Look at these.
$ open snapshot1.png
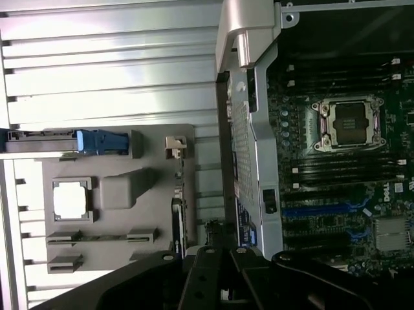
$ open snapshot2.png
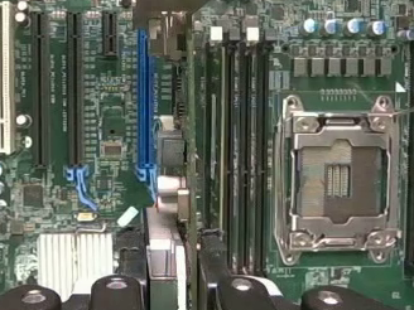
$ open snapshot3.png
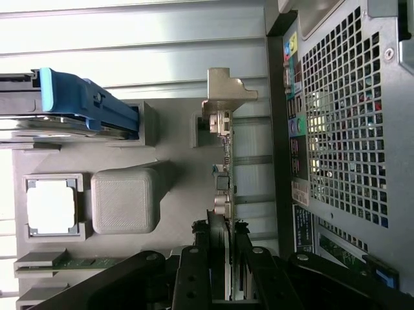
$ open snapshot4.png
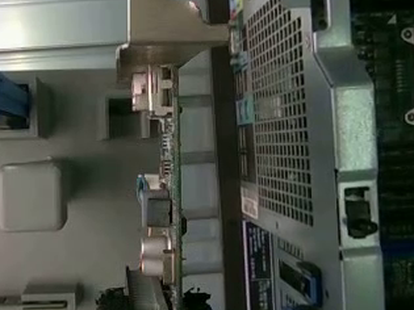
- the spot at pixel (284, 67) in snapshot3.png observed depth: 9.1 inches
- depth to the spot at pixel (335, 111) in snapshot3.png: 6.1 inches
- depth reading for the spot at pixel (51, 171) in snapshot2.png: 11.2 inches
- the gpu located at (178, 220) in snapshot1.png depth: 11.5 inches
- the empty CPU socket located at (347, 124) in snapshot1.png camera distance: 13.8 inches
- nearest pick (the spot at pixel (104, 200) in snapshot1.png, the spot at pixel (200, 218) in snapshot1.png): The spot at pixel (104, 200) in snapshot1.png
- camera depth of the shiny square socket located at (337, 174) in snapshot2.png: 12.3 inches
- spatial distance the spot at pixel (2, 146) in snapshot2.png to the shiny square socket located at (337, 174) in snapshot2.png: 7.7 inches
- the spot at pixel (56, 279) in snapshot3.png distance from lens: 10.0 inches
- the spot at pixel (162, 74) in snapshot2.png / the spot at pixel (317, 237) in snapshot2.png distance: 5.3 inches
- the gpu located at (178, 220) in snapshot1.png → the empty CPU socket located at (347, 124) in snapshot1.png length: 10.3 inches
